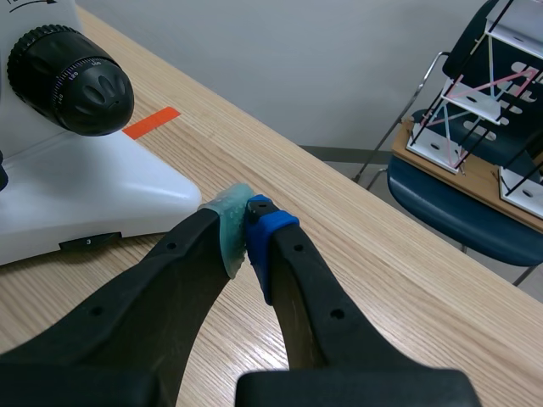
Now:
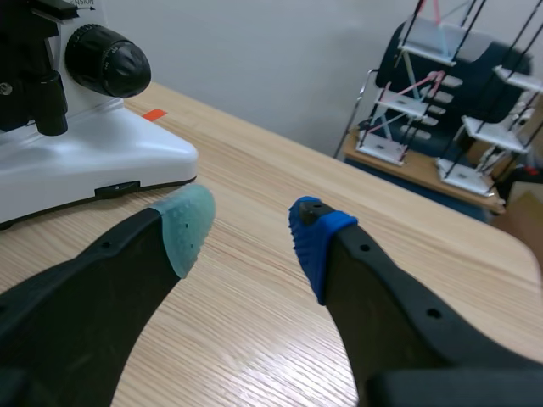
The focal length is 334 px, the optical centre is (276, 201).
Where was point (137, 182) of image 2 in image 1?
[117, 234]
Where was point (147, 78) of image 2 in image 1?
[125, 113]
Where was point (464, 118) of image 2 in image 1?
out of view
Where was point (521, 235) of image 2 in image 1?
out of view
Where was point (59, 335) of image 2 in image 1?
on the gripper
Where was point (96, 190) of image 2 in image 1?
[61, 244]
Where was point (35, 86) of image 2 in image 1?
out of view
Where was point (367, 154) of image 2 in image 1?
[419, 155]
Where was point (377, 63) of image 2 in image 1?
[451, 44]
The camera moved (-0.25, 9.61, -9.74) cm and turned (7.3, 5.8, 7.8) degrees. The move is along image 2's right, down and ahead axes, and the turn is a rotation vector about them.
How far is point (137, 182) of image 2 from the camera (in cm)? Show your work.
Match in image 1: (117, 234)
Lens distortion: small
Without the rotation = (117, 234) rotated by (-7.3, -5.8, -7.8) degrees = (78, 307)
Disparity in y = 307 - 182 = 125 px
Pixels from centre = 307 - 201 = 106 px
Depth = (focal length · move down - pixels from centre · move ahead) / disparity = (334 · 9.61 - 106 · (-9.74)) / 125 = (3209.74 - (-1032.44)) / 125 = 4242.18 / 125 = 33.9 cm
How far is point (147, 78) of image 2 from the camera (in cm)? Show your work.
Match in image 1: (125, 113)
Lens distortion: small
Without the rotation = (125, 113) rotated by (-7.3, -5.8, -7.8) degrees = (78, 178)
Disparity in y = 178 - 78 = 100 px
Pixels from centre = 178 - 201 = -23 px
Depth = (focal length · move down - pixels from centre · move ahead) / disparity = (334 · 9.61 - (-23) · (-9.74)) / 100 = (3209.74 - 224.02) / 100 = 2985.72 / 100 = 29.9 cm
